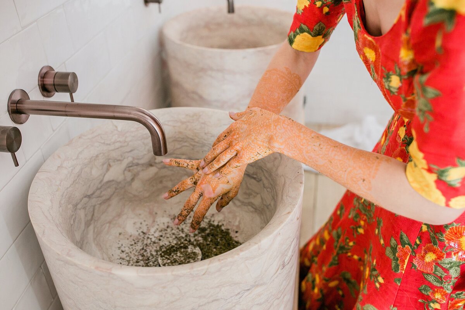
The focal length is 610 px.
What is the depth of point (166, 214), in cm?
128.7
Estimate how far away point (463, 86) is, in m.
0.808
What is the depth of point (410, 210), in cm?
90.1
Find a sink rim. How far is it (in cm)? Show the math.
Position in the image: (102, 265)
Opposite edges: (31, 222), (299, 212)
Size in the image = sqrt((299 - 31)^2 + (222 - 212)^2) = 268 px
Physical size ≈ 41.9 cm
Depth = focal length * physical size / size in the image = 610 * 41.9 / 268 = 95.4 cm
